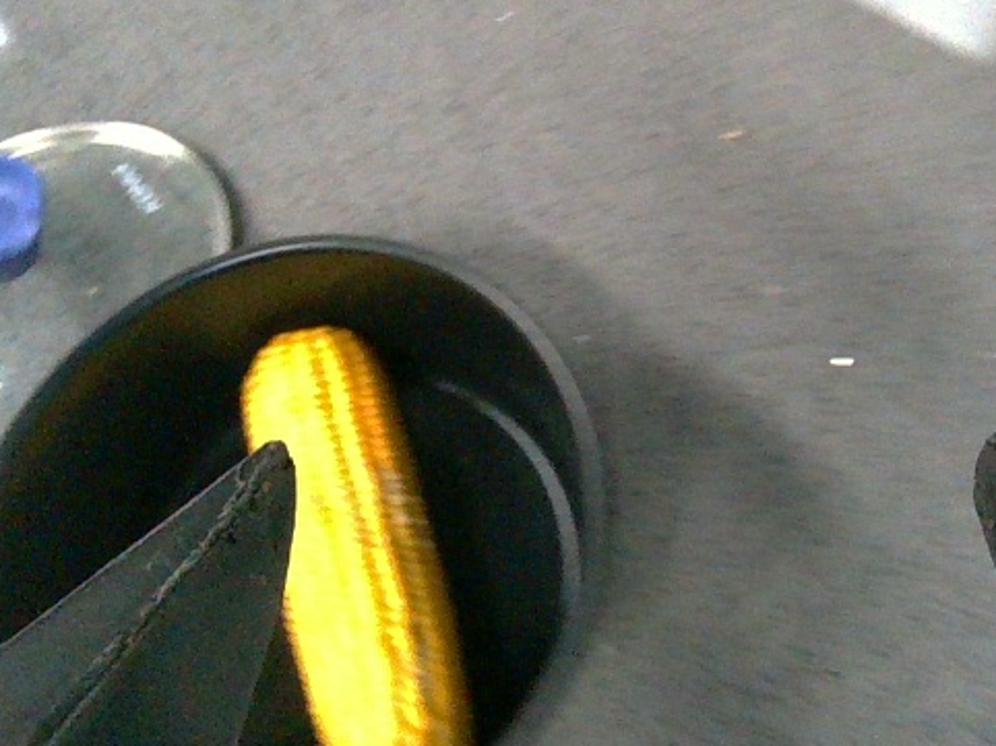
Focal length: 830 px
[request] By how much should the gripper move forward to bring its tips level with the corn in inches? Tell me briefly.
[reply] 2.9 inches in the pointing direction.
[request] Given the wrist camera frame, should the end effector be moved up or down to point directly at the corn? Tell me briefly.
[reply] Down, in the camera frame.
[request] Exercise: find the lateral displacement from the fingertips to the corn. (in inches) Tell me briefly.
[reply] 2.5 inches left.
